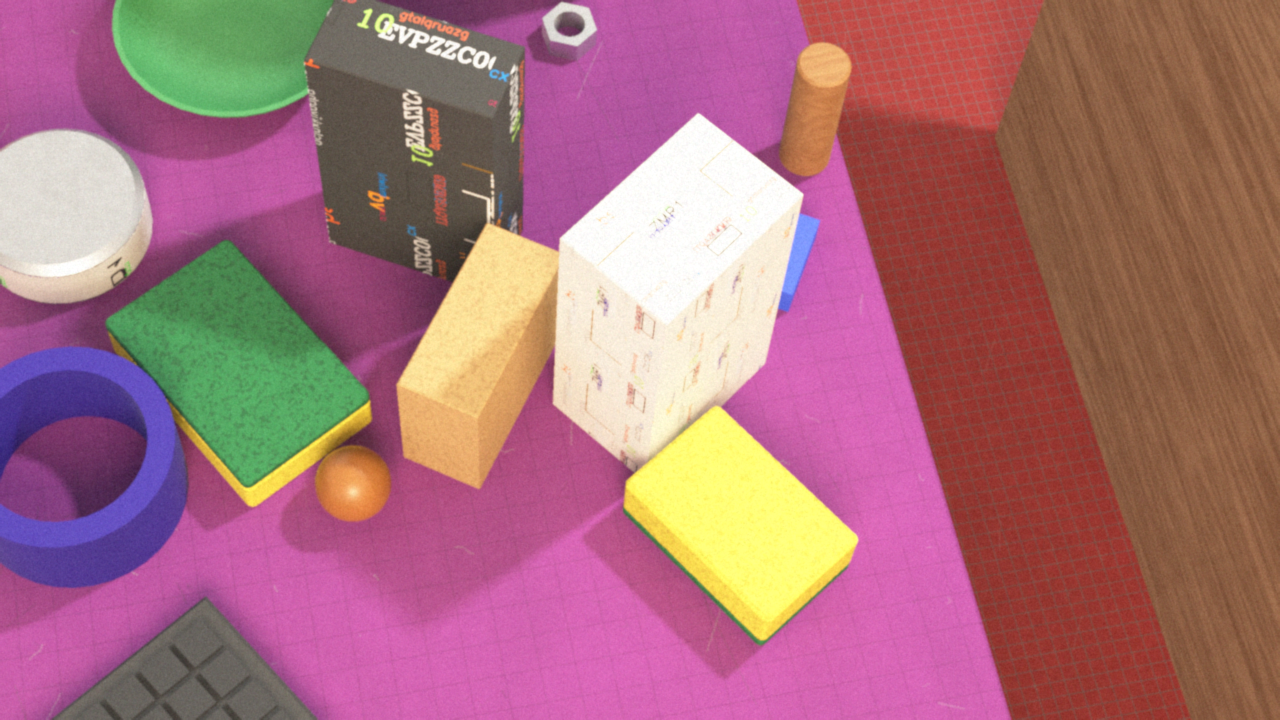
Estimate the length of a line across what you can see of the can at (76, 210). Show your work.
True size ≈ 8.6 cm
Edges: (76, 130), (76, 301)
Size in the image = 301 − 130 = 171 px
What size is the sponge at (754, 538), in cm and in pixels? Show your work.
True size ≈ 9.8 cm
Edges: (663, 449), (814, 598)
Size in the image = √((814 − 663)² + (598 − 449)²) = 212 px
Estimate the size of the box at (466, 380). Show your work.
True size ≈ 11.9 cm
Edges: (423, 464), (539, 244)
Size in the image = √((539 − 423)² + (464 − 244)²) = 249 px
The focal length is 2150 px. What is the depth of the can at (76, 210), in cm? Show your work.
Distance = focal length × true size ÷ size in the image = 2150 × 8.6 ÷ 171 = 108.1 cm
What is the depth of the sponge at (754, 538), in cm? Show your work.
Distance = focal length × true size ÷ size in the image = 2150 × 9.8 ÷ 212 = 99.4 cm
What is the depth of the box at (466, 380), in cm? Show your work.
Distance = focal length × true size ÷ size in the image = 2150 × 11.9 ÷ 249 = 102.8 cm
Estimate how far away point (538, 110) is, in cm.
112.9
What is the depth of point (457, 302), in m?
0.984
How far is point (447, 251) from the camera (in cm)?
105.2
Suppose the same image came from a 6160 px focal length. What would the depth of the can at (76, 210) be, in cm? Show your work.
Distance = focal length × true size ÷ size in the image = 6160 × 8.6 ÷ 171 = 309.8 cm
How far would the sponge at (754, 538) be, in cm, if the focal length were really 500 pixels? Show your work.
Distance = focal length × true size ÷ size in the image = 500 × 9.8 ÷ 212 = 23.1 cm
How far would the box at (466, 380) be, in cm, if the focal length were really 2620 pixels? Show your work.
Distance = focal length × true size ÷ size in the image = 2620 × 11.9 ÷ 249 = 125.2 cm
